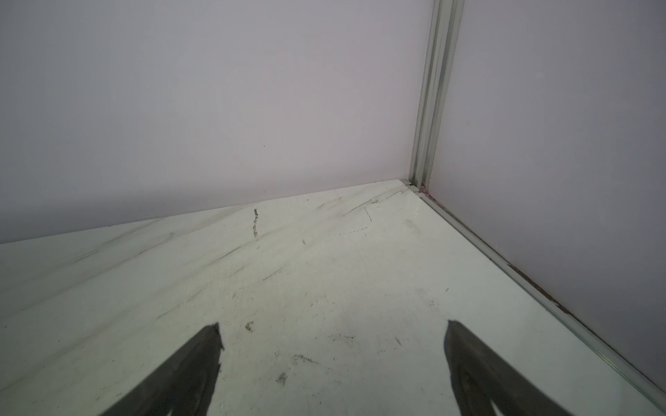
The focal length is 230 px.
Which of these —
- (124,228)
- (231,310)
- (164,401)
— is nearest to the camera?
(164,401)

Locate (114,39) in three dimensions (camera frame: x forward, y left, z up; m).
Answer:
(0.288, 0.266, 0.187)

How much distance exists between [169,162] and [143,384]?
0.377 metres

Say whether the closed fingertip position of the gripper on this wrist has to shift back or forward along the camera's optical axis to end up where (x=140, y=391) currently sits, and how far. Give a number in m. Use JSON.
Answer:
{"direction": "back", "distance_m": 0.032}

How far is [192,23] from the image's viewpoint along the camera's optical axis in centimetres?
30.1

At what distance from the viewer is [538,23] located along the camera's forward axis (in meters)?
0.262

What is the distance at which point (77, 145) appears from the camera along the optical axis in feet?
1.072

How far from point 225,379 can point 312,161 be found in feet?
1.053

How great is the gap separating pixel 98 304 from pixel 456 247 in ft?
1.359

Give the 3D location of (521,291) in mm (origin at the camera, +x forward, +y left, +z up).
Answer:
(245, -202, -90)

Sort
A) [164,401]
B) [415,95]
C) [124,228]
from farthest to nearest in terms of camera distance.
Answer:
[415,95], [124,228], [164,401]

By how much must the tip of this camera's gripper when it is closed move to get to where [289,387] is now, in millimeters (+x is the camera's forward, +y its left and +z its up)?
(86, 29, -84)

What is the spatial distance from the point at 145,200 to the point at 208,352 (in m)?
0.396

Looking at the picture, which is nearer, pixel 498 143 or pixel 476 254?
pixel 476 254

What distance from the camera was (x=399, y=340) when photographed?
8.10 inches

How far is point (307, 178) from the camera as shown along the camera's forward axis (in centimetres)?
44.3

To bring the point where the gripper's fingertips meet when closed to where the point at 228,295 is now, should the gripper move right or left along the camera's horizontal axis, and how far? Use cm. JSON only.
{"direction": "left", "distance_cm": 10.7}

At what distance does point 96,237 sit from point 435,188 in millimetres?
571

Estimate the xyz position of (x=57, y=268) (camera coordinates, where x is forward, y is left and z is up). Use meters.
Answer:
(0.290, 0.338, -0.079)

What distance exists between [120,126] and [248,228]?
0.224m

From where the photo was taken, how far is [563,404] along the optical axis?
6.60 inches

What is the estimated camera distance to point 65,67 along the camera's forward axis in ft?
0.945

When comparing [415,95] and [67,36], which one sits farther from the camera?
[415,95]

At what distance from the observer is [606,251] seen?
235mm

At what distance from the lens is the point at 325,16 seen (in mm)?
335

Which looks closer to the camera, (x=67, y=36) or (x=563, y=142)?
(x=563, y=142)

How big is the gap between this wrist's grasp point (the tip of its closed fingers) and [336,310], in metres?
0.148
